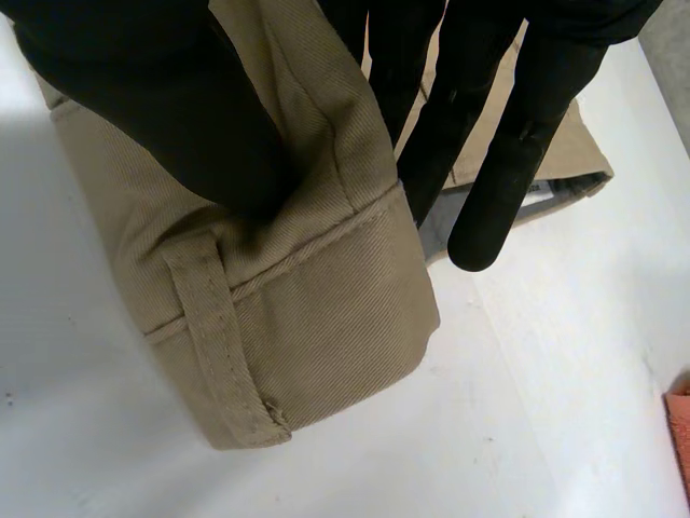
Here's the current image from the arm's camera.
1. Give me the depth of point (565, 381). Give it in inches.
9.5 inches
2. distance camera point (82, 352)
Give it in inches.
4.4 inches
3. Tell me the distance from the viewpoint to point (587, 277). Give it in inches.
11.4 inches
4. Find the depth of point (492, 334). Give it in inches.
8.5 inches
